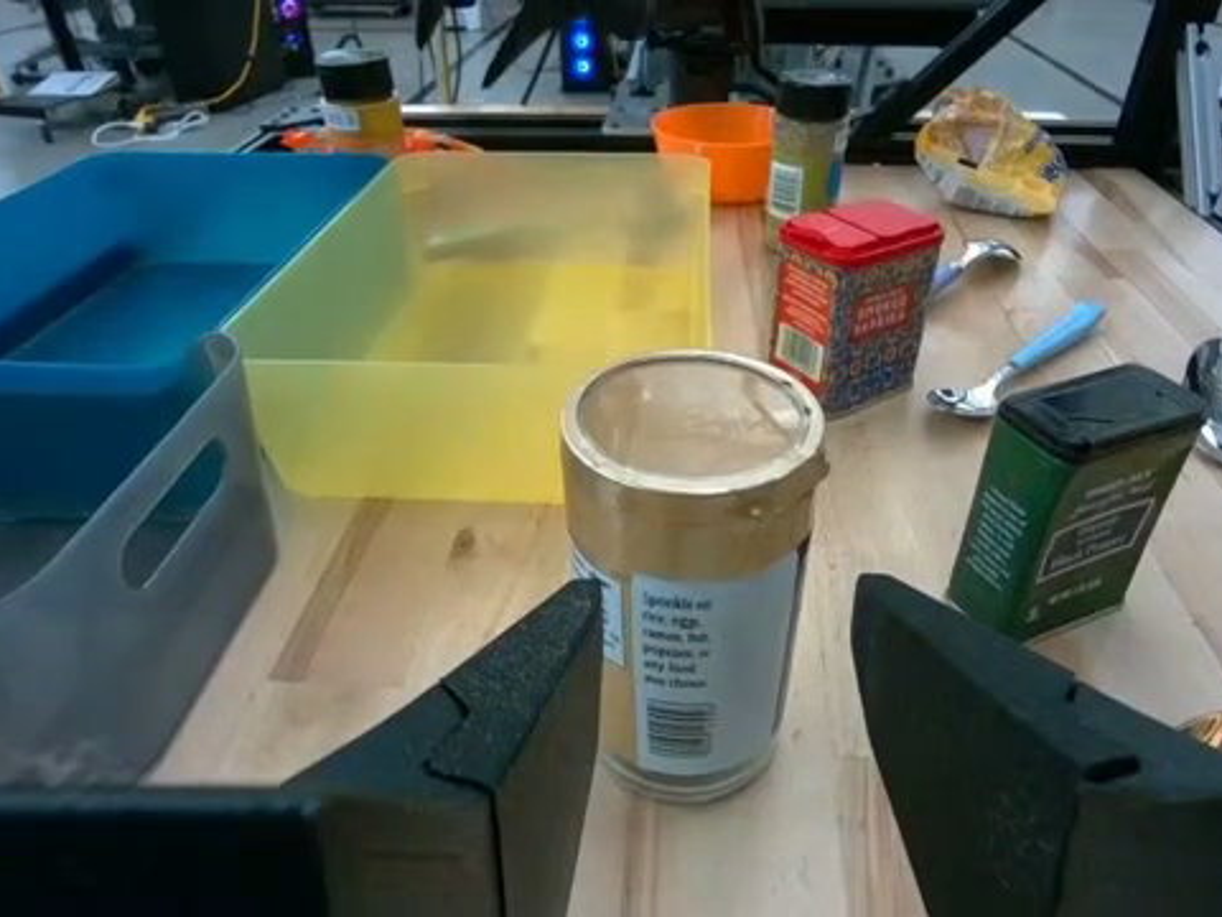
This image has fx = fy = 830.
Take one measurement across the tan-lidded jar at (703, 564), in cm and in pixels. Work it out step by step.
Real span: about 12.1 cm
Endpoints: (684, 350), (725, 794)
Apparent span = sqrt((725 - 684)^2 + (794 - 350)^2) = 446 px
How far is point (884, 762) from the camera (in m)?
0.094
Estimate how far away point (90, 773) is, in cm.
21.5
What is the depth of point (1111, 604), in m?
0.285
